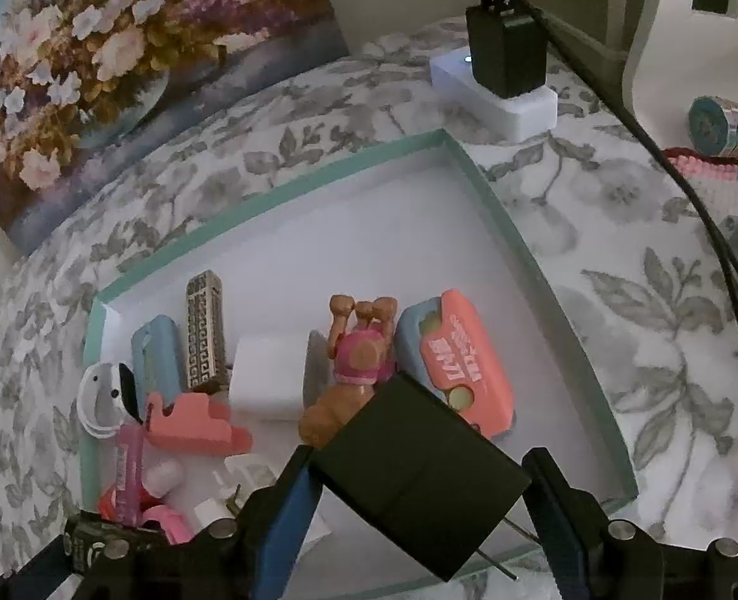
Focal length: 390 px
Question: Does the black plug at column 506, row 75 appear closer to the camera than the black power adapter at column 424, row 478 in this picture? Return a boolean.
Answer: False

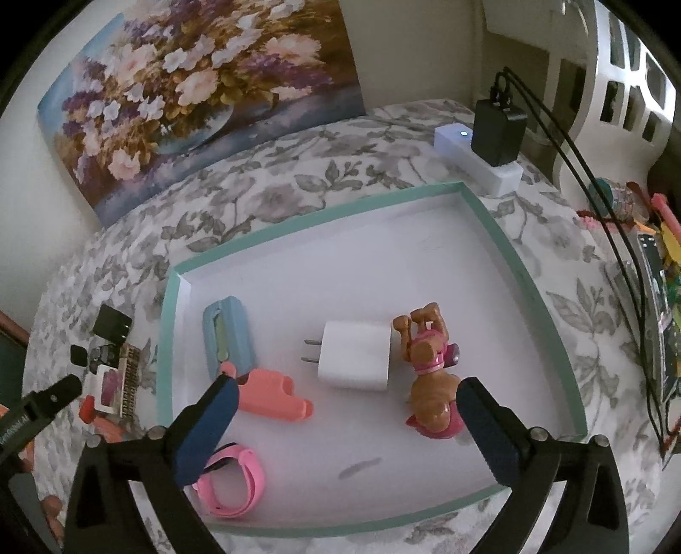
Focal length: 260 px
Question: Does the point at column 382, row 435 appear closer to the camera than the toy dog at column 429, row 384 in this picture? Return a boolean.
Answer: False

